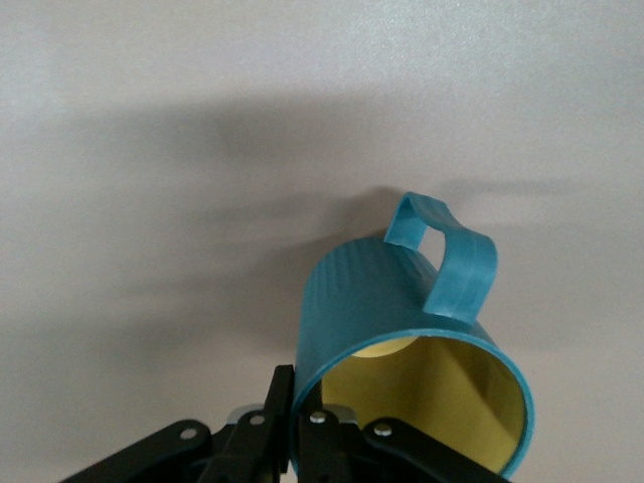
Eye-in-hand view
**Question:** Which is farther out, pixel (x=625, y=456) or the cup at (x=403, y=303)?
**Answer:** pixel (x=625, y=456)

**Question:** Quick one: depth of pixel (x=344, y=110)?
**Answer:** 19.5 centimeters

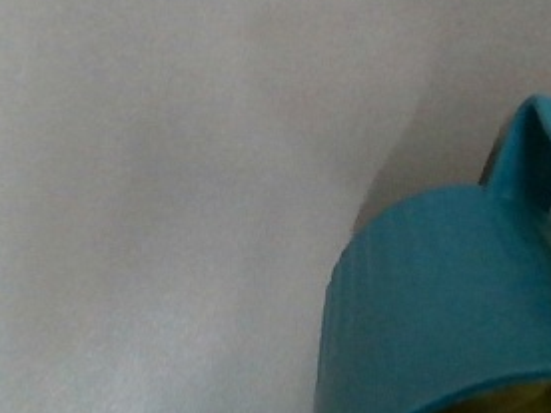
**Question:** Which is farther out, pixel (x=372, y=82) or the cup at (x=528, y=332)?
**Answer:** pixel (x=372, y=82)

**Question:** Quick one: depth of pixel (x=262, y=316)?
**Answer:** 22.7 centimeters

